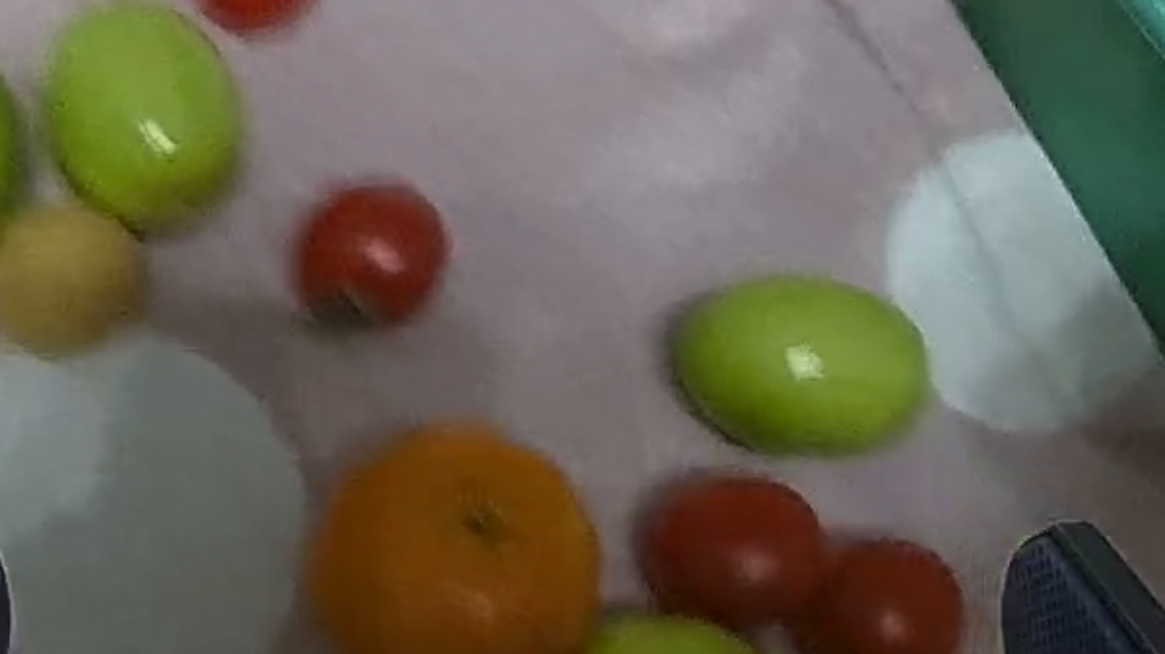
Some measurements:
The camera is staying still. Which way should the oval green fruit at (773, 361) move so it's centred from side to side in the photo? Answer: left
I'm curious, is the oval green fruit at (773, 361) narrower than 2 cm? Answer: Nope
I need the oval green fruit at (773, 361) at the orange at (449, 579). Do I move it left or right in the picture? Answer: left
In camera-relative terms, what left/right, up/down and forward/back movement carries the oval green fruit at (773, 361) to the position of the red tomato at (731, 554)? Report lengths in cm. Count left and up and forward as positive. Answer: 1.1, -3.0, -2.1
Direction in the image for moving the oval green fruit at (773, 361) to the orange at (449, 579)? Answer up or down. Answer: down
